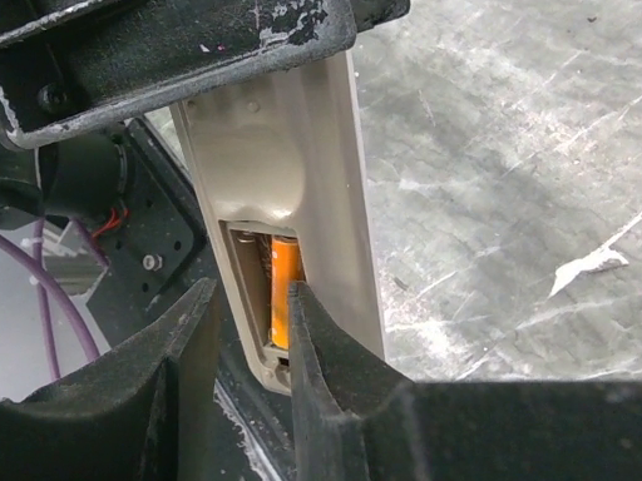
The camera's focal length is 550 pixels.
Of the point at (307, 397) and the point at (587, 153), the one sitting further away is the point at (587, 153).
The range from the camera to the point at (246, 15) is ten centimetres.
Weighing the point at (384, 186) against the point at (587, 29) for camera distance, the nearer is the point at (587, 29).
